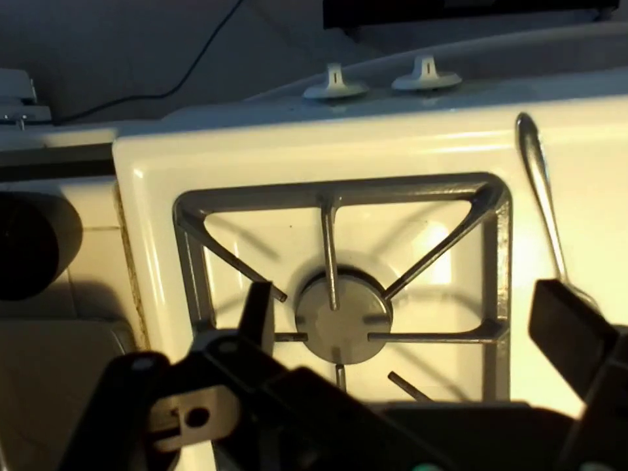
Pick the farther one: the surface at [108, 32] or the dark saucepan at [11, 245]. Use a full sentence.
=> Depth comparison of the surface at [108, 32] and the dark saucepan at [11, 245]: the farther is the surface at [108, 32].
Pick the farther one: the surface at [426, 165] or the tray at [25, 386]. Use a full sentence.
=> Depth comparison of the surface at [426, 165] and the tray at [25, 386]: the farther is the tray at [25, 386].
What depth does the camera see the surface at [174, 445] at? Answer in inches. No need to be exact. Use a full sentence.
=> Looking through the camera, the surface at [174, 445] is about 4 in away.
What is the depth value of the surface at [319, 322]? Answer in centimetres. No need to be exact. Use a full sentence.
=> From the lens, the surface at [319, 322] is about 40 cm away.
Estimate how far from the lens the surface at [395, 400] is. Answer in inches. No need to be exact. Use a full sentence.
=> The distance between the lens and the surface at [395, 400] is 17 in.
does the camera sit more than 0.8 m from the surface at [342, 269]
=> no
